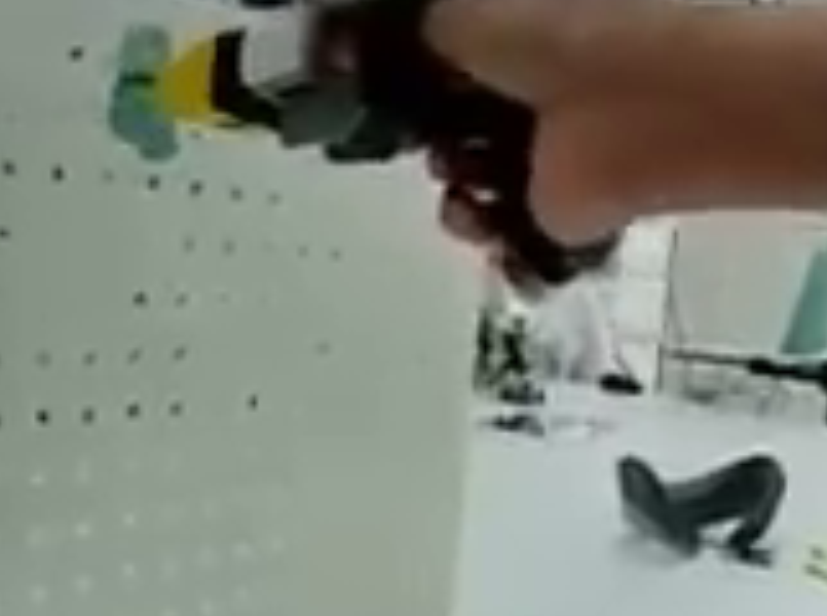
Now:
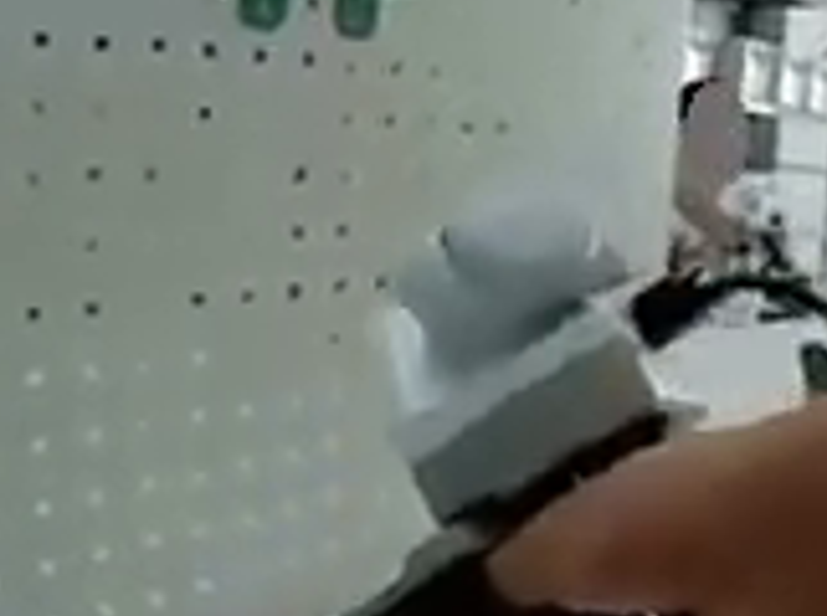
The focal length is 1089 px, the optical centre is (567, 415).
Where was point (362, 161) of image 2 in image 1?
[201, 278]
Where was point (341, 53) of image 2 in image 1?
[188, 173]
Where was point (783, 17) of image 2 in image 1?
hidden
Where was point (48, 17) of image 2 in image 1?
out of view
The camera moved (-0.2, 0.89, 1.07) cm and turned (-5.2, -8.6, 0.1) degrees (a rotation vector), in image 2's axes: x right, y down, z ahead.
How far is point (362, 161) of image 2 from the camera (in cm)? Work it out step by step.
Same point in image 1: (201, 278)
Lens distortion: too large to triangulate
Depth ≈ 48.9 cm
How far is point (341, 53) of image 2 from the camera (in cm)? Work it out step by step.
Same point in image 1: (188, 173)
Lens distortion: too large to triangulate
Depth ≈ 46.4 cm
